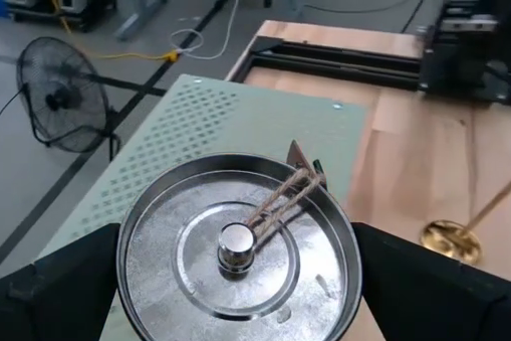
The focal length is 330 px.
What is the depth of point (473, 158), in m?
0.475
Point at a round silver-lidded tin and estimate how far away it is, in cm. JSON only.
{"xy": [222, 305], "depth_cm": 9.7}
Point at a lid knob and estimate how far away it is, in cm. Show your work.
Position in the image: (236, 252)
Edges: (235, 272), (238, 224)
Apparent span = sqrt((238 - 235)^2 + (272 - 224)^2) = 48 px
Real span: about 1.5 cm
Depth = focal length * real span / apparent span = 330 * 1.5 / 48 = 10.3 cm
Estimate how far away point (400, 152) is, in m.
0.498
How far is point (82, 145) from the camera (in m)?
1.686
